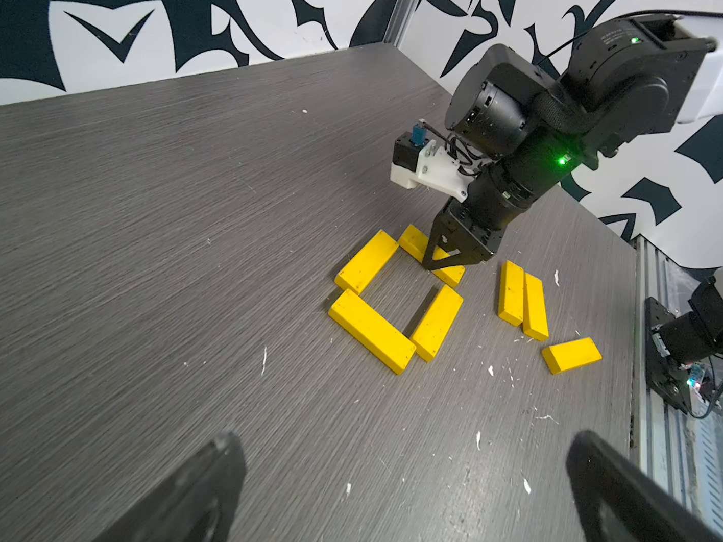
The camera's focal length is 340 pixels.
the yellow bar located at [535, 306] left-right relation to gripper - right
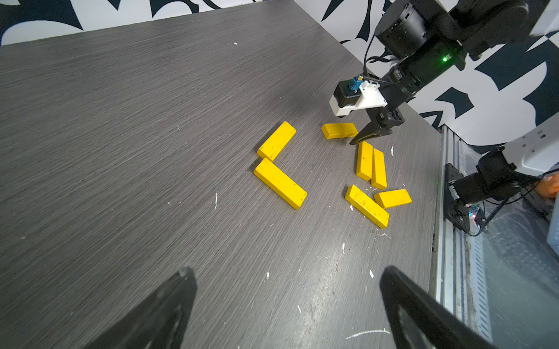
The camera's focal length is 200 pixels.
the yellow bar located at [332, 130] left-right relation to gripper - right
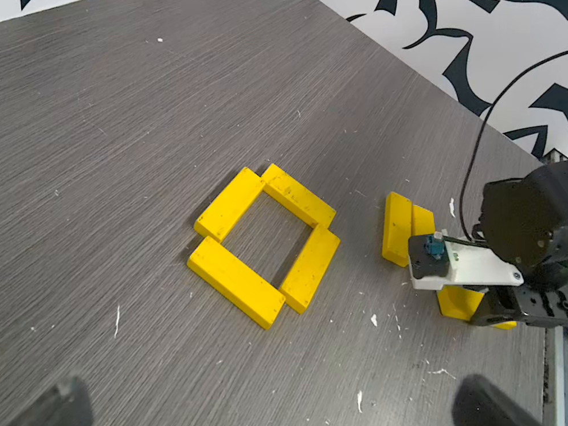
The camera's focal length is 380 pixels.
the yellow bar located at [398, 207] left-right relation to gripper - right
